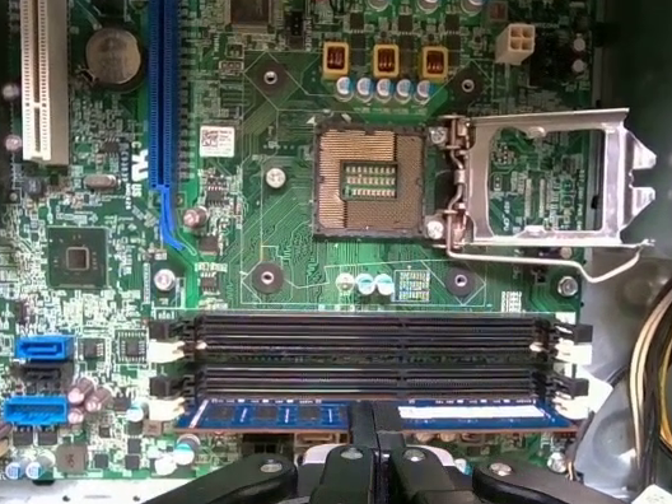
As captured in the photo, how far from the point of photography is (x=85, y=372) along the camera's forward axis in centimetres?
19.0

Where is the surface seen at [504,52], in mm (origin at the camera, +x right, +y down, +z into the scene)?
(62, -73, 185)

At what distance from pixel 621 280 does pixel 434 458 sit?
13.9 centimetres

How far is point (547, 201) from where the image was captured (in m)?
0.198

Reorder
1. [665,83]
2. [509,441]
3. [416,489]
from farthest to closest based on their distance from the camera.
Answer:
1. [509,441]
2. [665,83]
3. [416,489]

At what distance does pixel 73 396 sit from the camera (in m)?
0.186

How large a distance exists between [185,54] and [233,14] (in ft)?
0.075

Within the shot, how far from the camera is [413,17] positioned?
19.2 centimetres

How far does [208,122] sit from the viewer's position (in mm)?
189

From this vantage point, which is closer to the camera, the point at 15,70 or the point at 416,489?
the point at 416,489

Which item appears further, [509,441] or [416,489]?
[509,441]

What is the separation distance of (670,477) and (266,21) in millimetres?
247

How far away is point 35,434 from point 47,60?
0.138m

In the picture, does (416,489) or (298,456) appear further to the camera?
(298,456)

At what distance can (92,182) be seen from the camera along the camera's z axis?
18.4 centimetres

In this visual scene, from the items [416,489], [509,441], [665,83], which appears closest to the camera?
[416,489]

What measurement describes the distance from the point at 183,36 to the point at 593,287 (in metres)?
0.191

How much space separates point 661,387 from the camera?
20.5cm

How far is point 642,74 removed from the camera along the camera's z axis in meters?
0.183

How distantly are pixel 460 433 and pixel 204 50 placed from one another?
174 mm

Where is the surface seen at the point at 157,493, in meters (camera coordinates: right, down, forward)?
(-0.072, 0.098, 0.199)

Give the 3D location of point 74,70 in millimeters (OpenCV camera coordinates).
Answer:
(-96, -67, 184)

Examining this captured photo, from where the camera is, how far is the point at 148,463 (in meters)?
0.193
